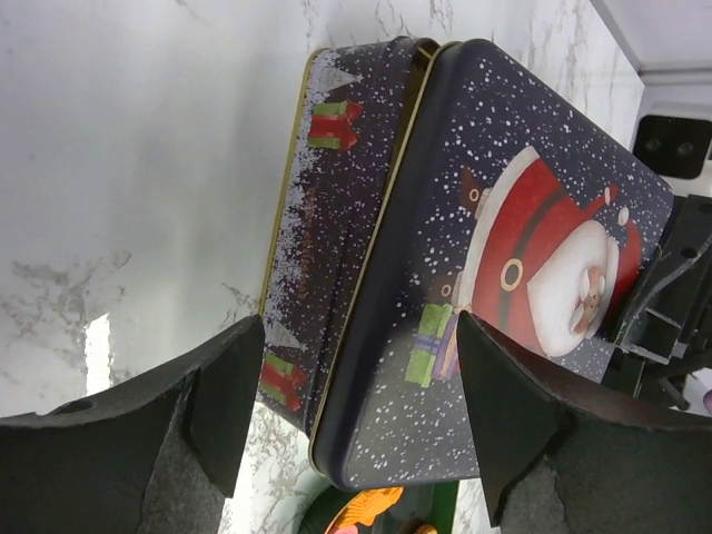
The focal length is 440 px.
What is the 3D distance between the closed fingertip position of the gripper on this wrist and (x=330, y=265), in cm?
2.8

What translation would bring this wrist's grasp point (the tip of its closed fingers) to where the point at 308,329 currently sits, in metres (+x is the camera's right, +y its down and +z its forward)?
(-0.019, 0.005, 0.022)

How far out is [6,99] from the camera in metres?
0.12

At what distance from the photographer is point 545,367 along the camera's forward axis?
0.316 ft

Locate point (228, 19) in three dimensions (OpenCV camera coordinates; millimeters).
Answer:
(-49, -91, 158)

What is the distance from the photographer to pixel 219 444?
0.10 metres

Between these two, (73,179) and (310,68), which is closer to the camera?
(73,179)

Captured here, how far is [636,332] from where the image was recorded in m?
0.23

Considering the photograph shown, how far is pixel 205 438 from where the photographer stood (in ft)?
0.31

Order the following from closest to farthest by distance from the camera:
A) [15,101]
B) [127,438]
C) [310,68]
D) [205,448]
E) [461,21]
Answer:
[127,438], [205,448], [15,101], [310,68], [461,21]

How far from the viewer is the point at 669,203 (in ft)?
0.77

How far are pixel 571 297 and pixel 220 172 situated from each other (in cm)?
16.4

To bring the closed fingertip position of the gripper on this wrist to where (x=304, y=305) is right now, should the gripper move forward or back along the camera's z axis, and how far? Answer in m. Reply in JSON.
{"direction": "forward", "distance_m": 0.025}

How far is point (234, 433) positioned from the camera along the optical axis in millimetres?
116

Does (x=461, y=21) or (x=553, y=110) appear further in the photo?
(x=461, y=21)

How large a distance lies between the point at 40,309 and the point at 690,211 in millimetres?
318

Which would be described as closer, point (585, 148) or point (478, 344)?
point (478, 344)

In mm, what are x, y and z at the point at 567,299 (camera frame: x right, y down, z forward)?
(95, 14, 200)

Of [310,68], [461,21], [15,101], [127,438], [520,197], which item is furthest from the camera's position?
[461,21]

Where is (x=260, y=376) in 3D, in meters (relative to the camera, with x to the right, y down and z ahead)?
(-0.045, 0.047, 0.191)

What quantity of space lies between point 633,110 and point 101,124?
0.74 metres

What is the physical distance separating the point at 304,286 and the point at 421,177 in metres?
0.07

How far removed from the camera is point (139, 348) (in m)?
0.16

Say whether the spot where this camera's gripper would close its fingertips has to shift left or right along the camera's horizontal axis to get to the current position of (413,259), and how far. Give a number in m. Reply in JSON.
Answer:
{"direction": "right", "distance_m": 0.018}

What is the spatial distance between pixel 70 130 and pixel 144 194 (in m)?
0.03

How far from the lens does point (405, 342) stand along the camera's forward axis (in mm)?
150

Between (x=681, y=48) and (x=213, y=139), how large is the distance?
0.70 meters
